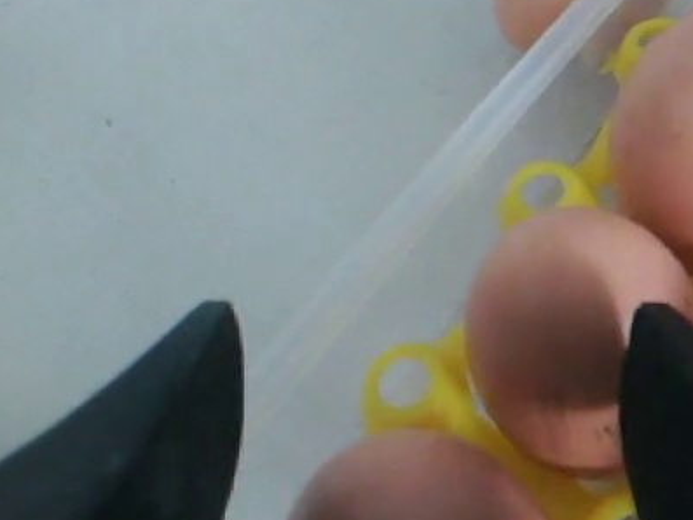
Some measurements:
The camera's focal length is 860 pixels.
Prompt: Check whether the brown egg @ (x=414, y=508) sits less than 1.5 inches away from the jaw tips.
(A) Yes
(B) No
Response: (A) Yes

